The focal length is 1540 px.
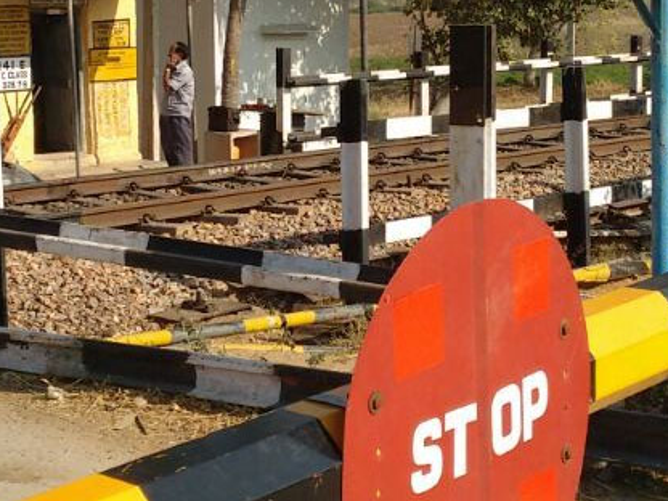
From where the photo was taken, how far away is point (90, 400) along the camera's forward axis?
591 cm

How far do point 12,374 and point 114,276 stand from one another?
408 centimetres

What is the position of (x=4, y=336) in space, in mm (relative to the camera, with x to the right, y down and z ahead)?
(-1344, 350, 6306)

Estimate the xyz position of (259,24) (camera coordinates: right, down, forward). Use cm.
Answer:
(-128, -386, 2635)

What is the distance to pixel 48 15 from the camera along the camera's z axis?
21826mm

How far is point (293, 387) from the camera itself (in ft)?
17.0

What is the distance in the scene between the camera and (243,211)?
13.5 metres

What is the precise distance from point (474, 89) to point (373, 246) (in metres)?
5.33

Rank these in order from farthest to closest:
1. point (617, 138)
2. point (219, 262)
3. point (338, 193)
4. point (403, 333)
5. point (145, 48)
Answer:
point (145, 48)
point (617, 138)
point (338, 193)
point (219, 262)
point (403, 333)

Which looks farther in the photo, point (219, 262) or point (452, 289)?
point (219, 262)

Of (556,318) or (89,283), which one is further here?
(89,283)

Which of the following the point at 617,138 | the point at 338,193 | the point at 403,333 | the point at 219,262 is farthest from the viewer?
the point at 617,138

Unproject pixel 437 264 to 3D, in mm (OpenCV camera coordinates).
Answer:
(126, 17, 1878)

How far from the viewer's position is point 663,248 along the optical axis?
20.5ft

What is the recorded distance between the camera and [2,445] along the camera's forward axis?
17.7 feet

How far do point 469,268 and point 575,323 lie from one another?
13.0 inches

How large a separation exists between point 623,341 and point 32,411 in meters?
3.66

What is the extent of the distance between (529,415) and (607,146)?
1586 centimetres

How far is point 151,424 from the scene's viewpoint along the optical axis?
18.2 feet

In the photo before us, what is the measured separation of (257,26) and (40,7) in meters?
6.07

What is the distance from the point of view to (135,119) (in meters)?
22.2

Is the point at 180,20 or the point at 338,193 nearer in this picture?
the point at 338,193

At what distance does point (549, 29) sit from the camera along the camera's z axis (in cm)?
2821
